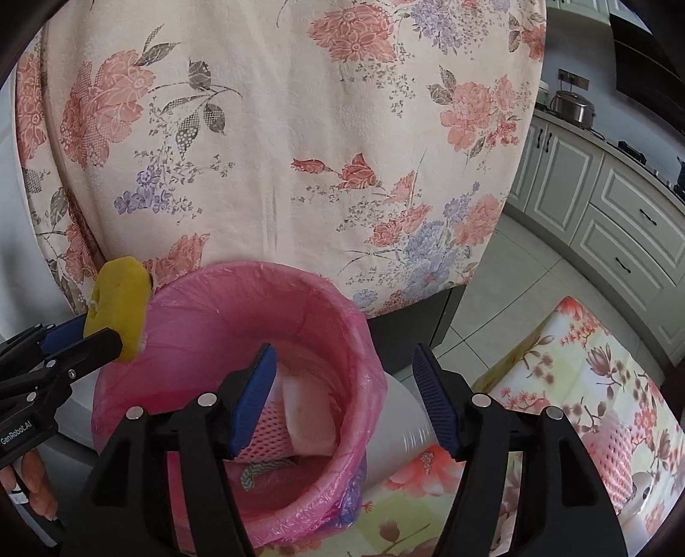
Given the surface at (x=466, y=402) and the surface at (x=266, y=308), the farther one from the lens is the surface at (x=266, y=308).
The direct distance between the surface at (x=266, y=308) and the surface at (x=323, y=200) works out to one hundred thirty-two millimetres.
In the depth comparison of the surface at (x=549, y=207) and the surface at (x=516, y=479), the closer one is the surface at (x=516, y=479).
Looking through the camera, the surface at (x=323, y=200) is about two hundred eighty-two millimetres away.
